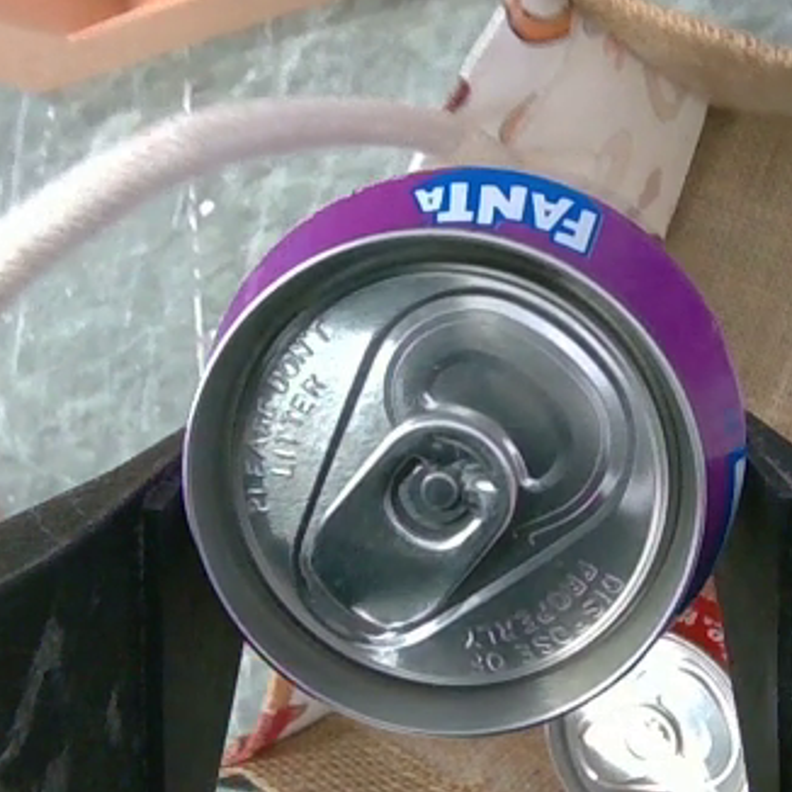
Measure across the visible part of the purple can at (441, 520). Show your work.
Actual size: about 6.2 cm
Edge pixels: (375, 721), (555, 182)
Apparent size = sqrt((555 - 375)^2 + (721 - 182)^2) = 568 px
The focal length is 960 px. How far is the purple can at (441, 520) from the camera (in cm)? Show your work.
Distance from the camera = focal length * actual size / apparent size = 960 * 6.2 / 568 = 10.5 cm
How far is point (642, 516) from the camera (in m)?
0.103
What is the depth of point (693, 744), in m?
0.222
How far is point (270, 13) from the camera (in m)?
0.431
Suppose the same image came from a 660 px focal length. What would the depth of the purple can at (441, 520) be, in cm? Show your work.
Distance from the camera = focal length * actual size / apparent size = 660 * 6.2 / 568 = 7.2 cm
